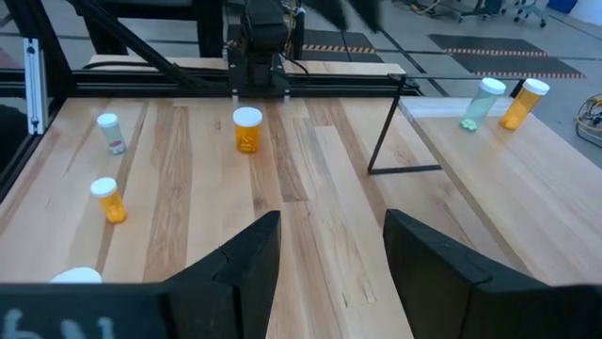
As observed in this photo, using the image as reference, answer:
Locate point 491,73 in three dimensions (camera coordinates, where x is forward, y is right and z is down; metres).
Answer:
(2.977, 1.826, -0.955)

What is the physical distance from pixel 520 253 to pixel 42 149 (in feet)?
2.080

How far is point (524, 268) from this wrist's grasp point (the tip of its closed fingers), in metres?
0.228

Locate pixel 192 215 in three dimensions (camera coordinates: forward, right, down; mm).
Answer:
(417, -155, 60)

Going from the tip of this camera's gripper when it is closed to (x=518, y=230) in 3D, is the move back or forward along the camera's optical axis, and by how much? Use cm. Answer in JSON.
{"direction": "forward", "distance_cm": 16.6}

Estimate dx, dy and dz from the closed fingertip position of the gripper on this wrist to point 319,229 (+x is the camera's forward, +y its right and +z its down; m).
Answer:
(0.318, 0.009, 0.062)

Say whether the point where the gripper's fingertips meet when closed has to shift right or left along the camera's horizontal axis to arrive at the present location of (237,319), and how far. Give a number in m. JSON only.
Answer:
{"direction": "left", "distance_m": 0.024}

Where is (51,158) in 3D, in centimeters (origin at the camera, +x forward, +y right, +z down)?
(45.6, -38.4, -1.9)

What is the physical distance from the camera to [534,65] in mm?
3290

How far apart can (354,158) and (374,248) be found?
7.14 inches

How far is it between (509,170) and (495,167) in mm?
16

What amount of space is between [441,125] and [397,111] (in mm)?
310

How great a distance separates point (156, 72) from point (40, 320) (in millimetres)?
695

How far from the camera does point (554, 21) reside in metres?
4.578

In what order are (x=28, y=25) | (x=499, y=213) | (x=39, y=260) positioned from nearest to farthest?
1. (x=499, y=213)
2. (x=39, y=260)
3. (x=28, y=25)

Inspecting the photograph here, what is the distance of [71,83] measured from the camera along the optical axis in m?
0.558

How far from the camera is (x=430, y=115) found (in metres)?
0.398

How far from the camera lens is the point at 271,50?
1.921 ft

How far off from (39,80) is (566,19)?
21.171 ft

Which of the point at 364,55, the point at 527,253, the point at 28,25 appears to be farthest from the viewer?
the point at 364,55

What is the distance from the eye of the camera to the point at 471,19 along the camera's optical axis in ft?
13.715

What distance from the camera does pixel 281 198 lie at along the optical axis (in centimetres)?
46.0

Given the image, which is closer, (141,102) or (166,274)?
(166,274)

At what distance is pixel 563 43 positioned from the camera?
3929mm

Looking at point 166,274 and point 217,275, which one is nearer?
point 217,275

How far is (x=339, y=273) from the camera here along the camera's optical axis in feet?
1.255

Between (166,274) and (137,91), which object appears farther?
(137,91)
